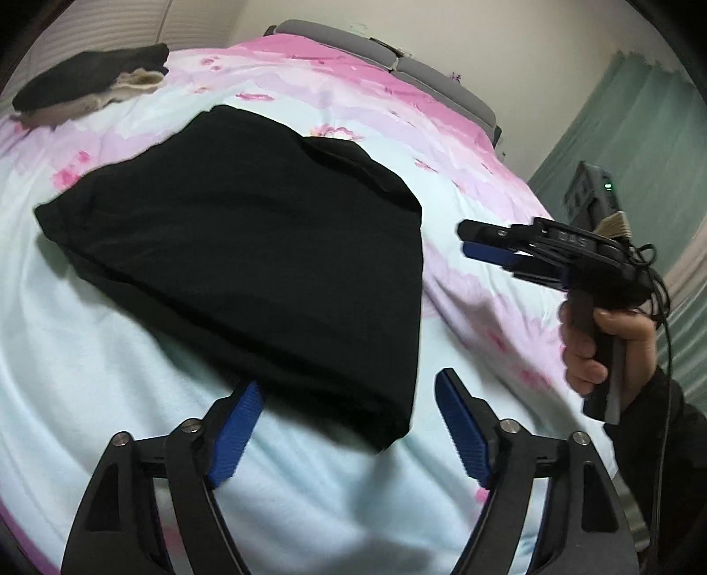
Does the camera see pixel <443, 106> at a greater distance than pixel <128, 306>? Answer: Yes
Which one's nearer, pixel <328, 295> or pixel <156, 285>? Answer: Pixel <156, 285>
Which of the two, pixel <271, 375> or pixel <523, 121>, is further from the camera? Answer: Pixel <523, 121>
How far away from the viewer does pixel <562, 175> sit (cm)? Answer: Approx. 148.8 centimeters
